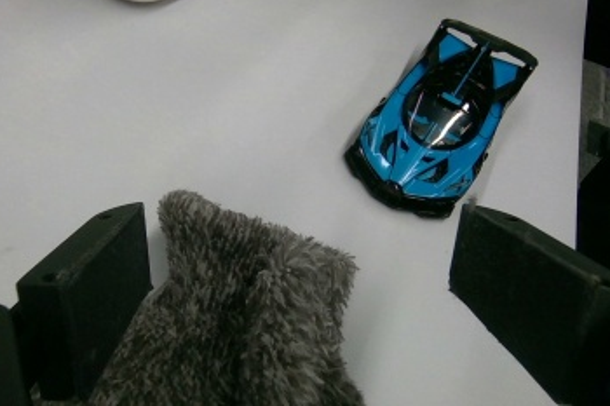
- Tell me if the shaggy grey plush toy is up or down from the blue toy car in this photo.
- down
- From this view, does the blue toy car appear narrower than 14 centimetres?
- yes
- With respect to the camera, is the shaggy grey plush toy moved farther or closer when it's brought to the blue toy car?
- farther
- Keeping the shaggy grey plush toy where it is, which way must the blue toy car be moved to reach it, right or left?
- left
